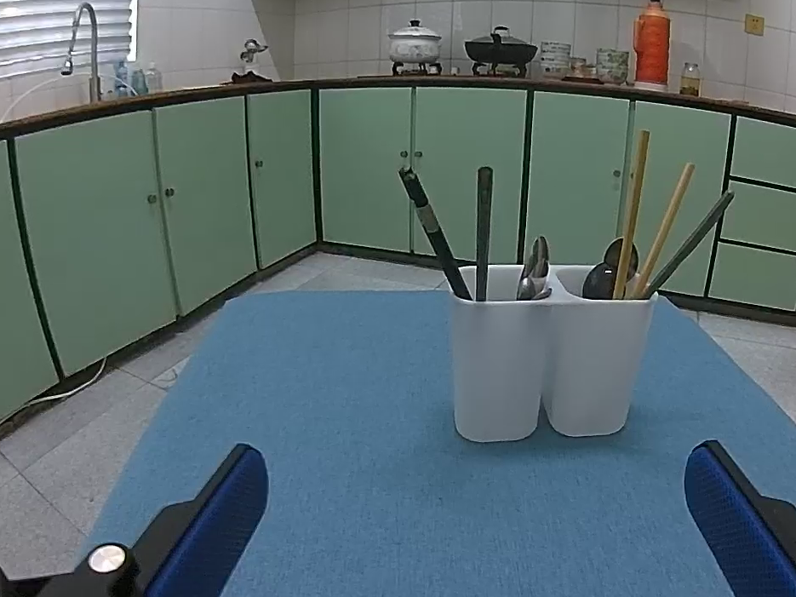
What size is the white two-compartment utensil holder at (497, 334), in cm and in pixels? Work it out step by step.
Real size ≈ 13.6 cm
Opposite edges: (501, 265), (501, 440)
Apparent size = 440 − 265 = 175 px
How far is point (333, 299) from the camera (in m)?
0.62
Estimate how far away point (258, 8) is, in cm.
219.1
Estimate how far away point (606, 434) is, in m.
0.41
